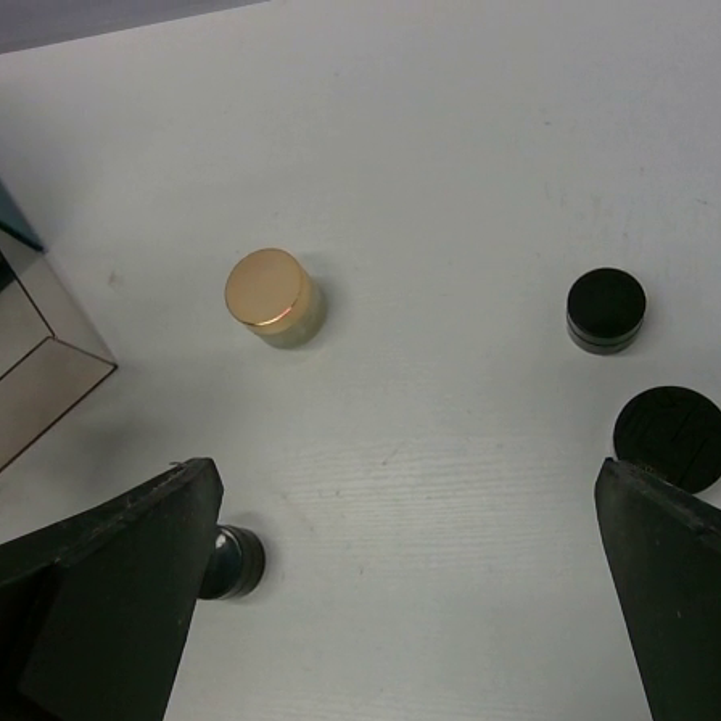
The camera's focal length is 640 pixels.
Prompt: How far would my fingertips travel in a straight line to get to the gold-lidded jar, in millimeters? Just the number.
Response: 284

